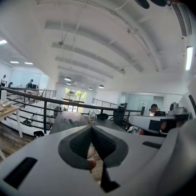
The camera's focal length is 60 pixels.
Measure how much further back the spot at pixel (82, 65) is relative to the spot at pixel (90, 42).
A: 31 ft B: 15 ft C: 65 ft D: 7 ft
D

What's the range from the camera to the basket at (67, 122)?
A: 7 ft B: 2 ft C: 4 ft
B

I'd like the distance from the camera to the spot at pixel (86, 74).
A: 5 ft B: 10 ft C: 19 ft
C

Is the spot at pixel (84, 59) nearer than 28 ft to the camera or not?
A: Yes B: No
A

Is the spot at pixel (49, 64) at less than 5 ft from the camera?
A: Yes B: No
B

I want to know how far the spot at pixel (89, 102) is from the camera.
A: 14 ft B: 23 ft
B

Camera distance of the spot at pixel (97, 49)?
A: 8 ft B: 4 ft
A

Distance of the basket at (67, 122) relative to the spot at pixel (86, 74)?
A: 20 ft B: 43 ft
A

